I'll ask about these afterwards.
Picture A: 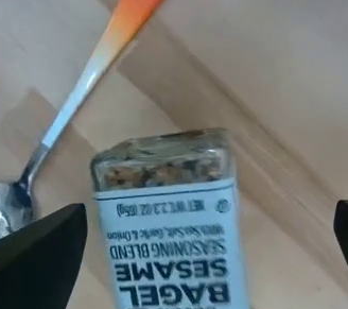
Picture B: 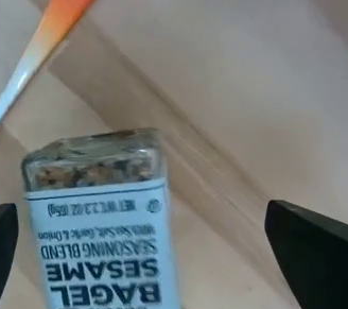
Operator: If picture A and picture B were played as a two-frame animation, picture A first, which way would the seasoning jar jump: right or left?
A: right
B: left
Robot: B: left
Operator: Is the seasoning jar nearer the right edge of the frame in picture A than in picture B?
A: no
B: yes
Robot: B: yes
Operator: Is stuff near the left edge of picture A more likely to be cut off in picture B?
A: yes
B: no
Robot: A: yes
